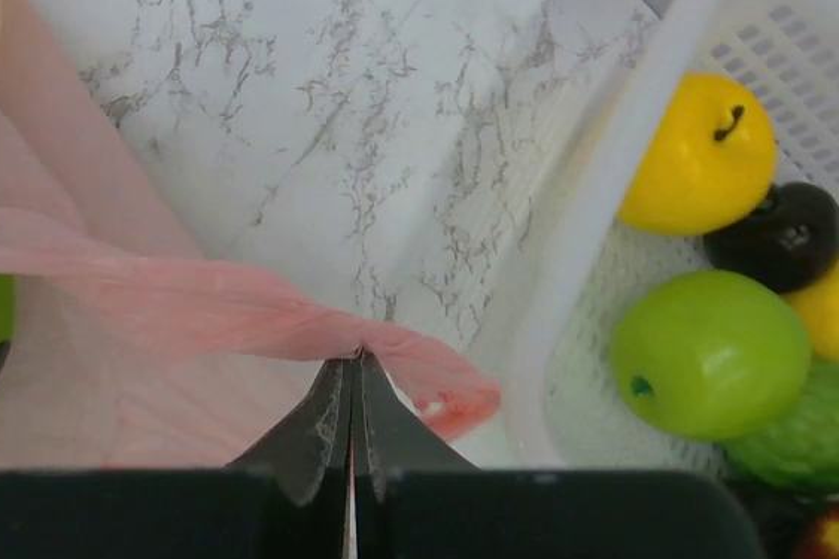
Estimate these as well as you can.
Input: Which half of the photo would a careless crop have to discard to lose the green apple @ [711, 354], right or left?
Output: Right
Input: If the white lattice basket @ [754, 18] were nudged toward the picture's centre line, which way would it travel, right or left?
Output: Left
